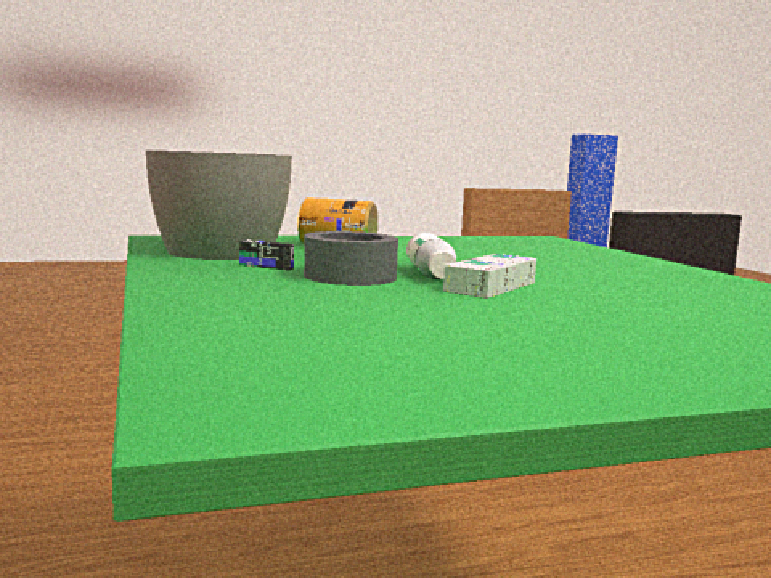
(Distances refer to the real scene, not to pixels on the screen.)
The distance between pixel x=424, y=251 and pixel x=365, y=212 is 24 cm.
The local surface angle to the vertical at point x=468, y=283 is 0 degrees.
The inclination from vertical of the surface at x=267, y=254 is 0 degrees.
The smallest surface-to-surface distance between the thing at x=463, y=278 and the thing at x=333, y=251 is 7 cm.
